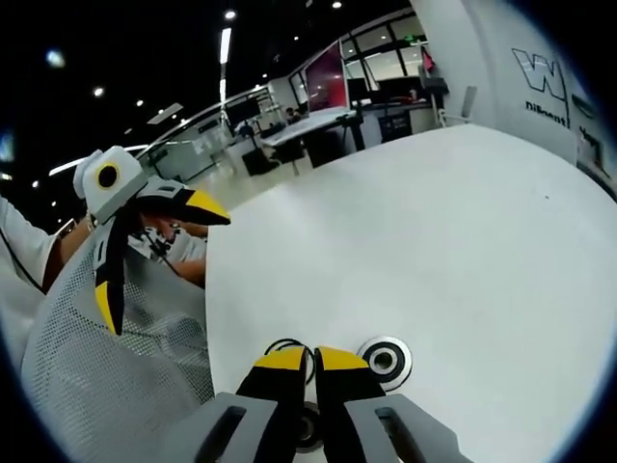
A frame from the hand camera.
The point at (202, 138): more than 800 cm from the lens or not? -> no
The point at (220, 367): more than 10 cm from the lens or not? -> yes
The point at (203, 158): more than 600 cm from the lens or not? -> no
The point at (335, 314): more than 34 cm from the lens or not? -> no
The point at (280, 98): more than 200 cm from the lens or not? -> yes
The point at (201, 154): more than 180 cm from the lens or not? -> yes
